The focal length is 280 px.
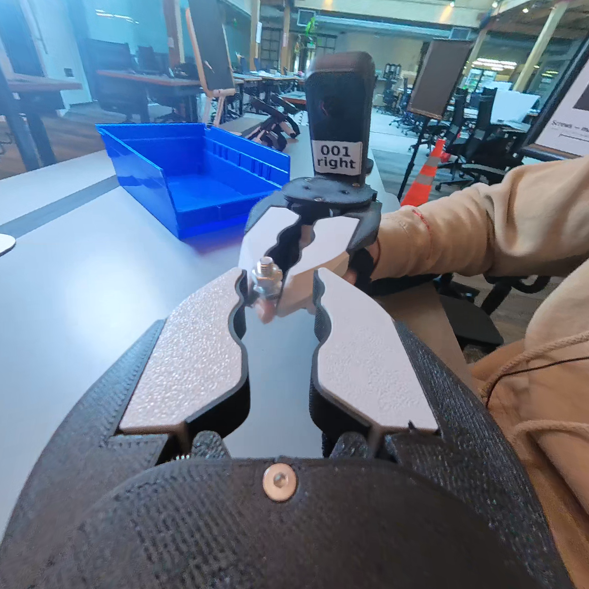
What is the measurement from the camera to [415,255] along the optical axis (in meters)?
0.331

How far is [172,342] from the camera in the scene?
8.3 cm

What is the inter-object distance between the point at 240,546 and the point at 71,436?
0.143ft

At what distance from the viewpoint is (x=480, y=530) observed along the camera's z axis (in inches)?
1.83

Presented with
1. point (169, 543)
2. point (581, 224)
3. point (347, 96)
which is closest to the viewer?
point (169, 543)

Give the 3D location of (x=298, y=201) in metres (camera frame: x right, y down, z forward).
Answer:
(0.002, -0.071, 0.211)

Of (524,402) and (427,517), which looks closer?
(427,517)

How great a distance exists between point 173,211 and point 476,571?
402mm

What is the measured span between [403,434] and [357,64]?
0.202m

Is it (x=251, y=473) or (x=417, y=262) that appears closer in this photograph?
(x=251, y=473)

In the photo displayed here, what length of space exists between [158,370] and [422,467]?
66mm

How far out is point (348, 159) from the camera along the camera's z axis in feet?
0.733

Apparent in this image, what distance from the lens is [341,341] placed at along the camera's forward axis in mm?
86

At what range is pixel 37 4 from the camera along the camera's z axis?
11.674ft

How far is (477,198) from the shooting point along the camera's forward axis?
349 millimetres

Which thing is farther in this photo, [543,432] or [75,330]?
[75,330]

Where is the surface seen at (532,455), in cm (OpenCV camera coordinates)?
(18.6, 12.6, 23.3)

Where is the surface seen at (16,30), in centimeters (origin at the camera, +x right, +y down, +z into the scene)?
(-341.7, -324.4, 321.1)

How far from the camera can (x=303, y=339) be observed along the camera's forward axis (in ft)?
0.938

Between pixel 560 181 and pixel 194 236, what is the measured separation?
1.447ft

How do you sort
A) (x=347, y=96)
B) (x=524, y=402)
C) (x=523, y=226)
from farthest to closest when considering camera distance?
(x=523, y=226) > (x=524, y=402) > (x=347, y=96)

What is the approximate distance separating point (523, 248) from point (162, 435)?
0.393 m

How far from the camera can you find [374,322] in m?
0.095
